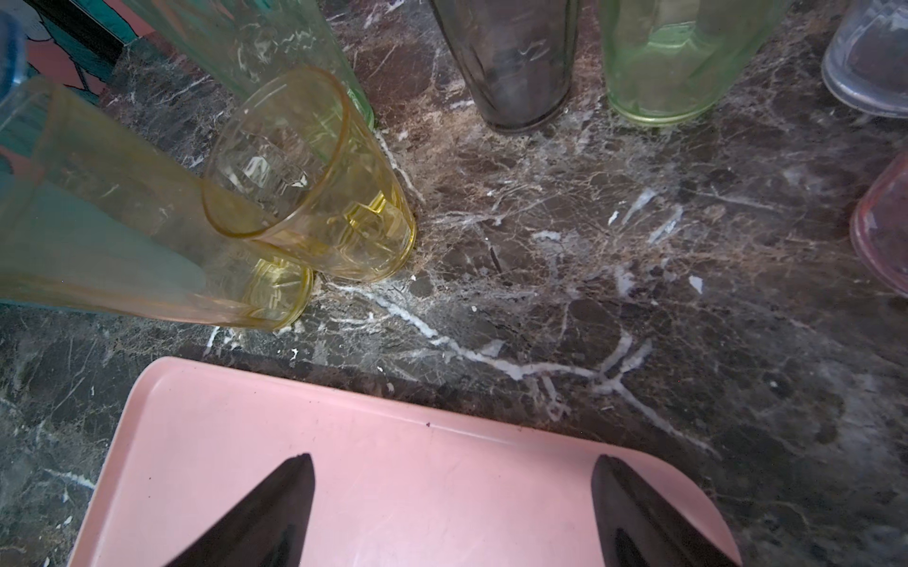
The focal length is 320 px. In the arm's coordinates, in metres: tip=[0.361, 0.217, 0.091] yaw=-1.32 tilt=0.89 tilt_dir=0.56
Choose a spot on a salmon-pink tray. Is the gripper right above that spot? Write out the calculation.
Salmon-pink tray: pixel (440, 487)
Spot straight below the gripper: (499, 453)
Offset right in the picture ~ -0.033 m
Offset up in the picture ~ -0.015 m
Picture right, in the arm's axes = (cos(yaw), sin(yaw)) = (cos(-1.32), sin(-1.32)) = (0.248, -0.969)
Picture up, in the arm's axes = (-sin(yaw), cos(yaw)) = (0.969, 0.248)
Move = offset right * picture right + offset up * picture up = -0.033 * (0.248, -0.969) + (-0.015) * (0.969, 0.248) = (-0.023, 0.028) m
Goal = tip + move = (0.361, 0.217) + (-0.023, 0.028) = (0.338, 0.245) m
Length of the move = sqrt((-0.023)**2 + 0.028**2) = 0.036 m
Lined up (within 0.02 m)? 0.036 >= 0.02, so no
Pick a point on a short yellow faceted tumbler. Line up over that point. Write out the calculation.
Short yellow faceted tumbler: pixel (282, 160)
Spot straight below the gripper: (499, 453)
Offset right in the picture ~ -0.099 m
Offset up in the picture ~ 0.142 m
Picture right, in the arm's axes = (cos(yaw), sin(yaw)) = (cos(-1.32), sin(-1.32)) = (0.248, -0.969)
Picture up, in the arm's axes = (-sin(yaw), cos(yaw)) = (0.969, 0.248)
Move = offset right * picture right + offset up * picture up = -0.099 * (0.248, -0.969) + 0.142 * (0.969, 0.248) = (0.113, 0.131) m
Goal = tip + move = (0.361, 0.217) + (0.113, 0.131) = (0.474, 0.348) m
Length of the move = sqrt(0.113**2 + 0.131**2) = 0.173 m
Lined up before moving (within 0.02 m)? 0.173 >= 0.02, so no
